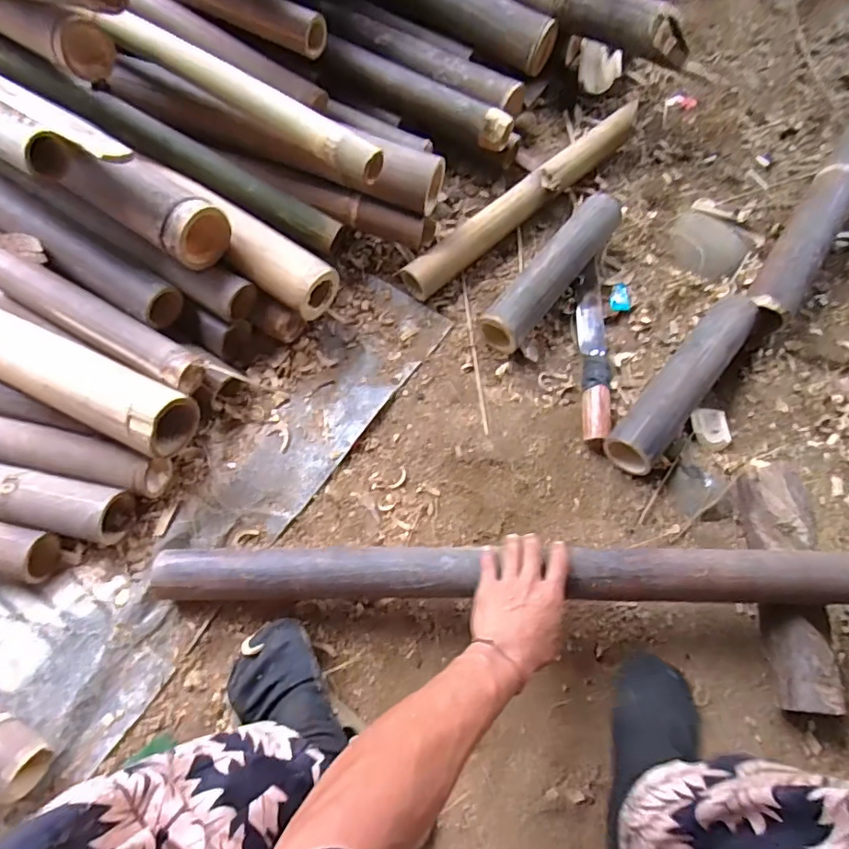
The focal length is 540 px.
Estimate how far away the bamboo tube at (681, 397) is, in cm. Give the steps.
Opposite edges: (748, 299), (617, 467)
Physical span ≈ 29.1 cm
Span in the image = √((748 - 617)² + (467 - 299)²) = 213 px
Depth = focal length × physical span / span in the image = 540 × 29.1 / 213 = 73.8 cm
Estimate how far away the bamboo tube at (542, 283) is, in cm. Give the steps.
Opposite edges: (616, 199), (489, 345)
Physical span ≈ 29.1 cm
Span in the image = √((616 - 489)² + (345 - 199)²) = 194 px
Depth = focal length × physical span / span in the image = 540 × 29.1 / 194 = 81.0 cm
